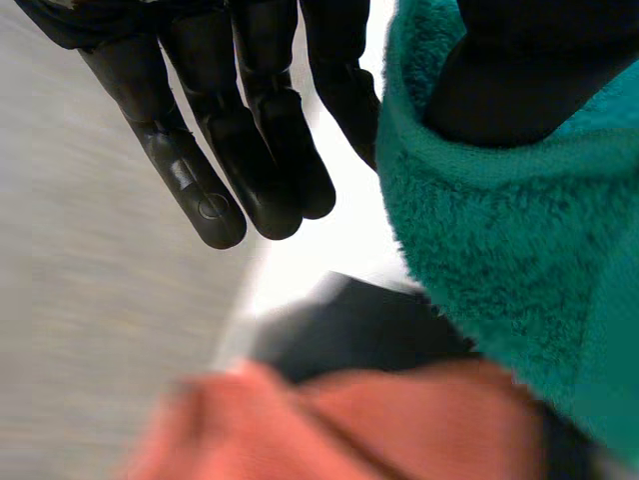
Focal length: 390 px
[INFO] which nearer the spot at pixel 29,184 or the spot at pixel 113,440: the spot at pixel 29,184
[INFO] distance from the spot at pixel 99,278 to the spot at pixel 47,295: 5.9 cm
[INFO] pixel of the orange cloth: 349,430
